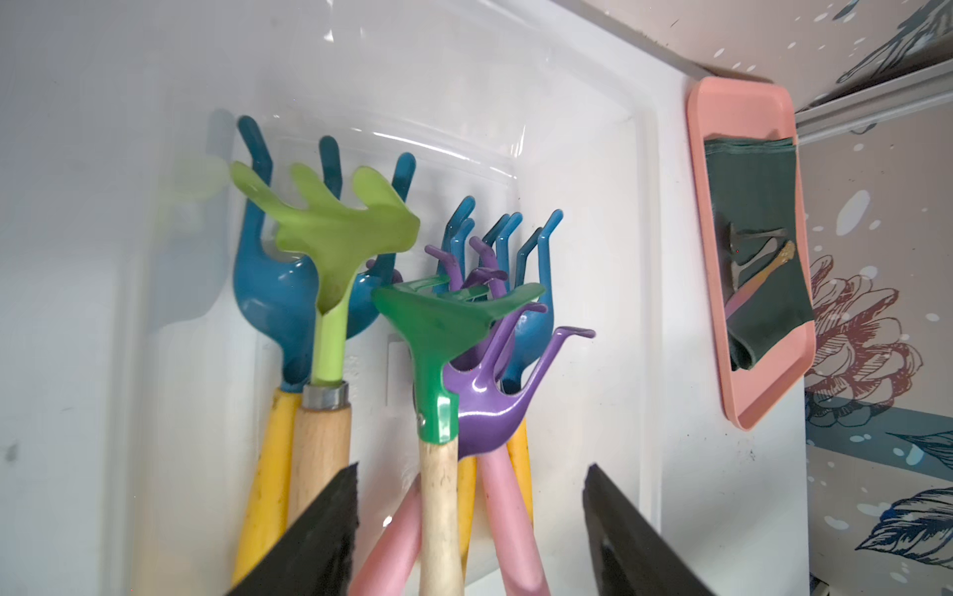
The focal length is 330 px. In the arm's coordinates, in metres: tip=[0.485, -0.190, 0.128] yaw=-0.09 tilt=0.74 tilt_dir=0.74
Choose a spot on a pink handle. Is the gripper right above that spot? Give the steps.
Pink handle: at (517, 553)
Where the gripper would land: (369, 396)
Error right in the image ≈ 0.072 m
Error up in the image ≈ -0.081 m
Image right, in the arm's axes = (cos(yaw), sin(yaw)) = (cos(-0.09), sin(-0.09)) = (0.996, -0.090)
Image up, in the arm's axes = (-sin(yaw), cos(yaw)) = (0.090, 0.996)
Move = error right · image right + error up · image up = 0.072 · (0.996, -0.090) + (-0.081) · (0.090, 0.996) = (0.064, -0.087) m
Target = tip + move = (0.485, -0.190) + (0.064, -0.087) = (0.549, -0.277) m
Length of the move = √(0.064² + (-0.087)²) = 0.108 m
Lined up (within 0.02 m)? 0.108 ≥ 0.02, so no
